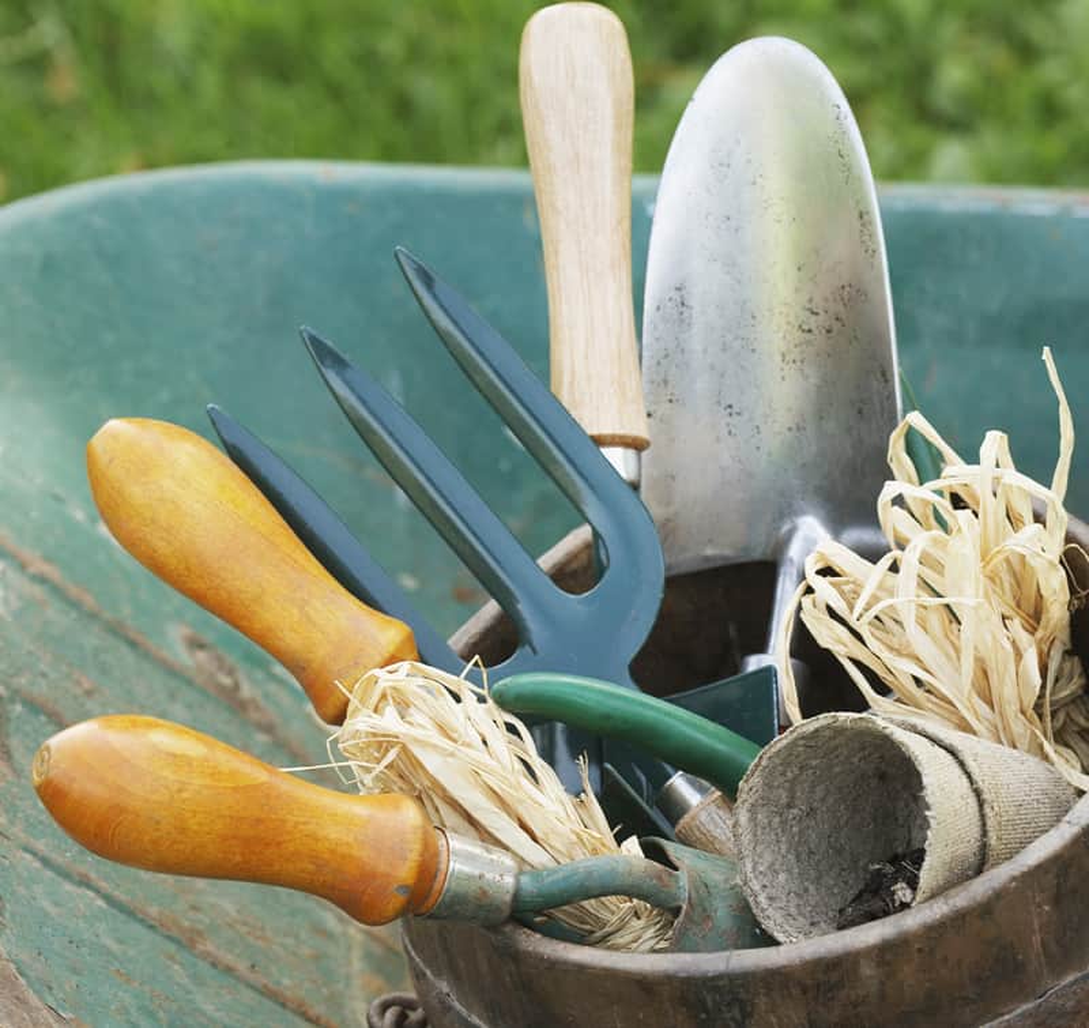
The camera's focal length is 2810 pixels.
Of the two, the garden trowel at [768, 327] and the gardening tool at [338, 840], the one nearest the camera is the gardening tool.
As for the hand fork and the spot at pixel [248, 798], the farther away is the hand fork.
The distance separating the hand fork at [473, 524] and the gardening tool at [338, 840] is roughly 14.7 centimetres.
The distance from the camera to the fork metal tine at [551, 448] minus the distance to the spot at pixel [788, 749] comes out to 11.5 centimetres.
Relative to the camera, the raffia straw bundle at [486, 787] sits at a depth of 75.5 centimetres.
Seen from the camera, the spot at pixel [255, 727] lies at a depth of 102.7 centimetres.
